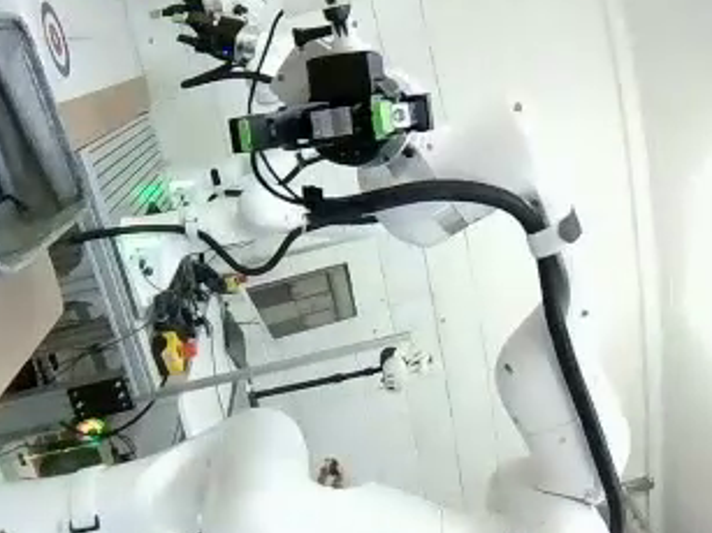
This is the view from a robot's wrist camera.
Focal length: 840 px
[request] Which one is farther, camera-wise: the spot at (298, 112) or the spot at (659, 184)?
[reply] the spot at (659, 184)
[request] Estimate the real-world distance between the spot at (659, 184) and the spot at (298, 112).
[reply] ~3.19 m
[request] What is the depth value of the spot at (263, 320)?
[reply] ~2.95 m
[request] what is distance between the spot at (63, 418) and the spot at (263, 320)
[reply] ~1.12 m
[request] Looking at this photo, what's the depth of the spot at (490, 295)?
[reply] ~3.64 m
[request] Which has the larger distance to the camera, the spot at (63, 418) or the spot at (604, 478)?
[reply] the spot at (63, 418)
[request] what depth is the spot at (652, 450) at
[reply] ~4.06 m
